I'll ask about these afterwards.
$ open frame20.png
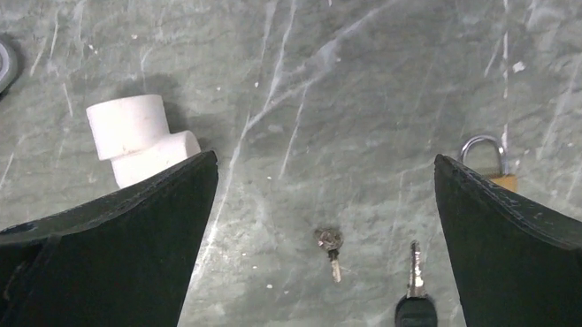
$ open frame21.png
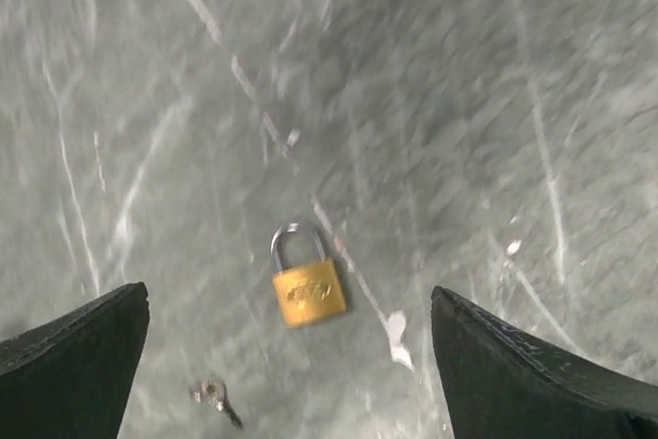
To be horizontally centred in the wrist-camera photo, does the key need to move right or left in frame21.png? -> right
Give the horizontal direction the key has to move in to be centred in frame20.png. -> left
